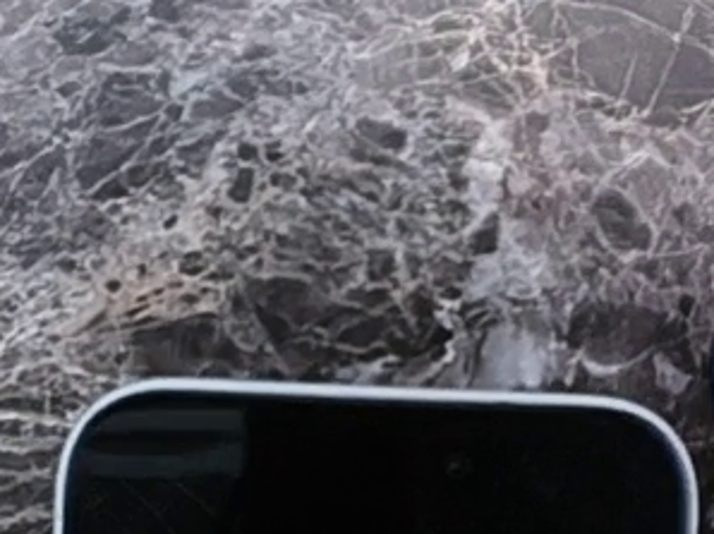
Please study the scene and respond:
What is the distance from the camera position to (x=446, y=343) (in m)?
0.12

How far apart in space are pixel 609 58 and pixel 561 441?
72 mm

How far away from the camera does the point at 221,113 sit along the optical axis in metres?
0.13

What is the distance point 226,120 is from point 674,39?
0.256 feet

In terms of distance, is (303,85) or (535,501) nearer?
(535,501)

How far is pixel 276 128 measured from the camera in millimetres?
125

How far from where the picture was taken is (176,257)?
0.12 m

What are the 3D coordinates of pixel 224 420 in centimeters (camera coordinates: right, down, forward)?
(-1.5, 1.7, 9.2)

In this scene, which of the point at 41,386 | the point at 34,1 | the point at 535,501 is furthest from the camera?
the point at 34,1

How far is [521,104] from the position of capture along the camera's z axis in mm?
128

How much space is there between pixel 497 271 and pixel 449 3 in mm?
48

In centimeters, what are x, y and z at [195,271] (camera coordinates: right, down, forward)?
(-2.3, 0.1, 11.7)

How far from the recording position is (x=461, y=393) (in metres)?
0.09

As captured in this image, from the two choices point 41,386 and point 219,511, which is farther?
point 41,386

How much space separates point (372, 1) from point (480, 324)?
58 mm

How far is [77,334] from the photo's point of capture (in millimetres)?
114

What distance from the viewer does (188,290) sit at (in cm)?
11.6

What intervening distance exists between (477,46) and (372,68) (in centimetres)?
1.8

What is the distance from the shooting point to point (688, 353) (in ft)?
0.38

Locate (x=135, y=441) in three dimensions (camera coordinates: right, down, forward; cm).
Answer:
(-2.6, 2.0, 9.2)

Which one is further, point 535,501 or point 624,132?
point 624,132

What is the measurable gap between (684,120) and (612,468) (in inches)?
2.65

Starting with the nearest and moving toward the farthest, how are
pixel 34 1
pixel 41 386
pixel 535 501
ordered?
pixel 535 501
pixel 41 386
pixel 34 1
